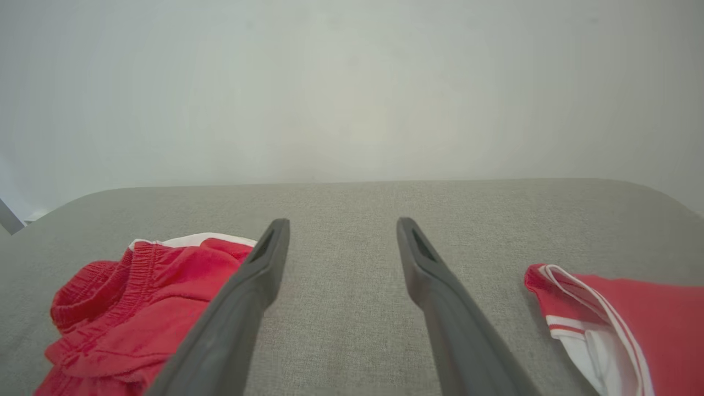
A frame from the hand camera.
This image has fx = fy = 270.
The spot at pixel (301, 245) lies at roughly 28.6 centimetres from the camera.
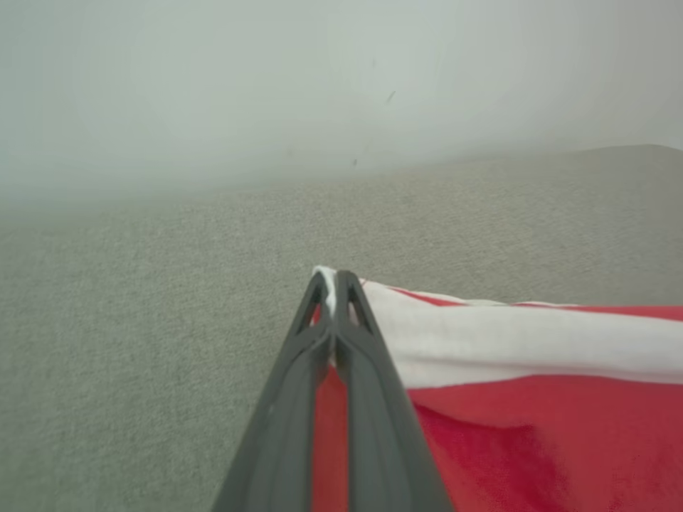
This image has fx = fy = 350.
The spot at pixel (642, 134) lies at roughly 59.6 centimetres from the camera.
